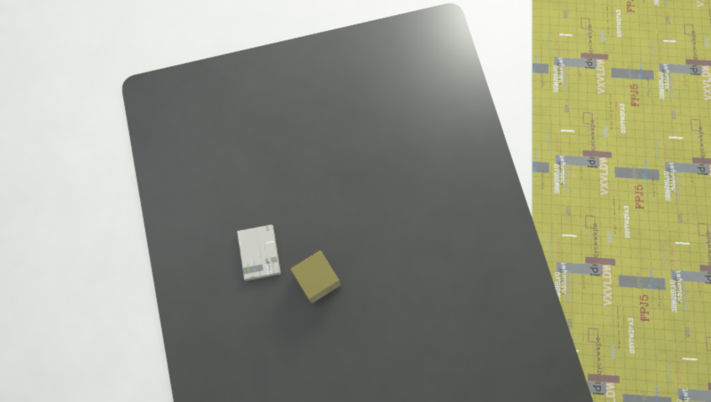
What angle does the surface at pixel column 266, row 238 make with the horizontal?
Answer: about 0 deg
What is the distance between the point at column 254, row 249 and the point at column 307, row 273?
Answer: about 77 millimeters
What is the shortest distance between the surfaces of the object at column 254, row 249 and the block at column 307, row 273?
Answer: about 15 millimeters
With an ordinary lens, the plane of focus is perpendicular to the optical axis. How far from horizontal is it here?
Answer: about 15 deg
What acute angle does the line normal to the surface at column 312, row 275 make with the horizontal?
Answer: about 90 deg
